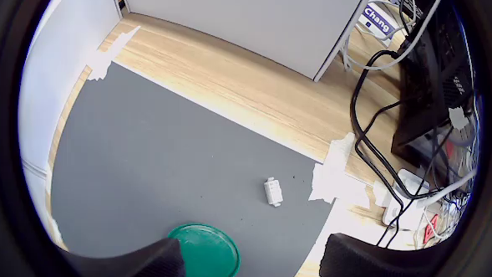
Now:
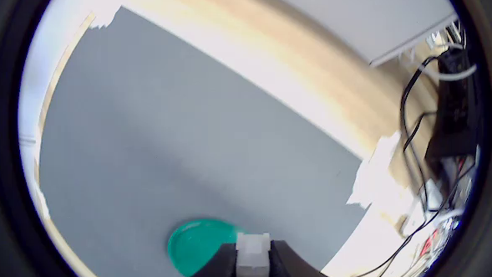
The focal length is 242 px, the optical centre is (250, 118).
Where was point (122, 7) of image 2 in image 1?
[112, 62]
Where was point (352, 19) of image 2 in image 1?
[286, 47]
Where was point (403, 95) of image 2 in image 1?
[353, 99]
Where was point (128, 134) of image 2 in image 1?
[127, 160]
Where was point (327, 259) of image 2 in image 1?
[305, 252]
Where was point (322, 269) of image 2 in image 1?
[303, 263]
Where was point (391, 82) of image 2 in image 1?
[339, 91]
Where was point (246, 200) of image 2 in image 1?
[220, 202]
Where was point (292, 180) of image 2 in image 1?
[254, 183]
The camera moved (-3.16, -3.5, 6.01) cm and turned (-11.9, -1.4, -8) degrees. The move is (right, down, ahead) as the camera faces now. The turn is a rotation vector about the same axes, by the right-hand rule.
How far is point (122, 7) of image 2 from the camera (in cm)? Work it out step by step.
Match in image 1: (112, 62)
Lens distortion: too large to triangulate
Estimated depth ≈ 20.1 cm
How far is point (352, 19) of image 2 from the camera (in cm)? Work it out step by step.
Match in image 1: (286, 47)
Lens distortion: too large to triangulate
Estimated depth ≈ 17.8 cm
